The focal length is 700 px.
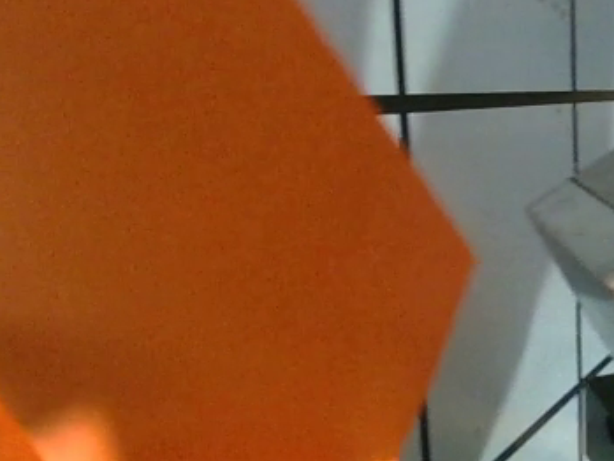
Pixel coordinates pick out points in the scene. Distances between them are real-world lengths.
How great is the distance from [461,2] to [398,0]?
0.091ft

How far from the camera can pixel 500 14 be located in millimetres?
182

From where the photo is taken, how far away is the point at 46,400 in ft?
0.280

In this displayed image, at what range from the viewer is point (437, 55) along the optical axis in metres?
0.159

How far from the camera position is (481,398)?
182 millimetres

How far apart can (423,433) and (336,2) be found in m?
0.097

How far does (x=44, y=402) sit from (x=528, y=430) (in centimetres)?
16.1

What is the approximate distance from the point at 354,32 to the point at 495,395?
107 millimetres

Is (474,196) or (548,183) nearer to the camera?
(474,196)

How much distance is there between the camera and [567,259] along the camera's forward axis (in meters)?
0.109

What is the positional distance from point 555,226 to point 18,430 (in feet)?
0.274

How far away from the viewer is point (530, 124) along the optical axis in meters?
0.198

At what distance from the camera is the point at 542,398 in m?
0.213

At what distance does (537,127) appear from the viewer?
203 millimetres

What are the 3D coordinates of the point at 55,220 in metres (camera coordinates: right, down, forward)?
(-0.029, -0.001, 0.084)

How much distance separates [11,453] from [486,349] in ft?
0.416

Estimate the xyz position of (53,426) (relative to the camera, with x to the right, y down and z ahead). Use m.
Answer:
(-0.031, 0.024, 0.086)

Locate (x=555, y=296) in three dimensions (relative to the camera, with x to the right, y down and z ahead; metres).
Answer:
(0.080, 0.021, 0.216)

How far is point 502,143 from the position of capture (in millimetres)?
185
